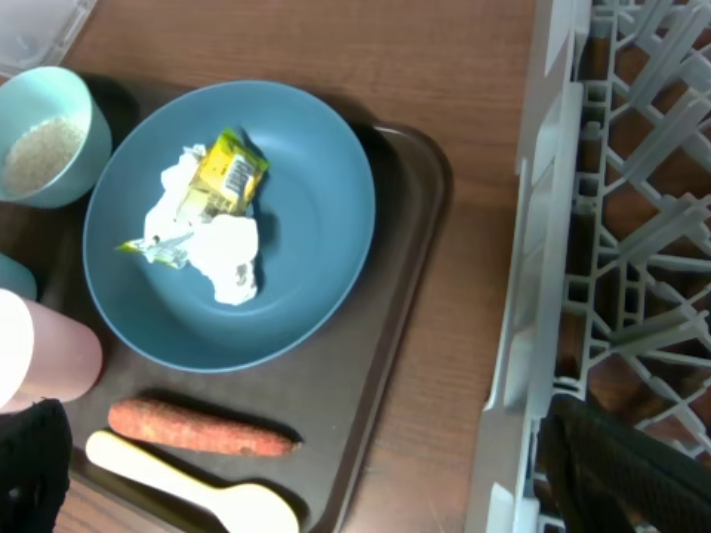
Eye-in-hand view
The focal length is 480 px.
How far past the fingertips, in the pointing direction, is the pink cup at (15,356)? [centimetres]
16.3
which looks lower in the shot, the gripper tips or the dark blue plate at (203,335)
The gripper tips.
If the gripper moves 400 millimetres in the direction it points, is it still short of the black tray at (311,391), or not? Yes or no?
No.
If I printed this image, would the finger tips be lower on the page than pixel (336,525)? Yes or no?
No.
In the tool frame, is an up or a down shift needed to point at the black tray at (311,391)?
down
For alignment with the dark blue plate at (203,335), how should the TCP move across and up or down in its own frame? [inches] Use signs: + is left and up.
(+2.6, -4.4)
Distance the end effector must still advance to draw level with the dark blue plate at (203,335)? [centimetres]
21.0
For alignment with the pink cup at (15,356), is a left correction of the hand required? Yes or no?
Yes.
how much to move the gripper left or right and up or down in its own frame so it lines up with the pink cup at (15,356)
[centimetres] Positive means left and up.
(+16.8, -9.6)
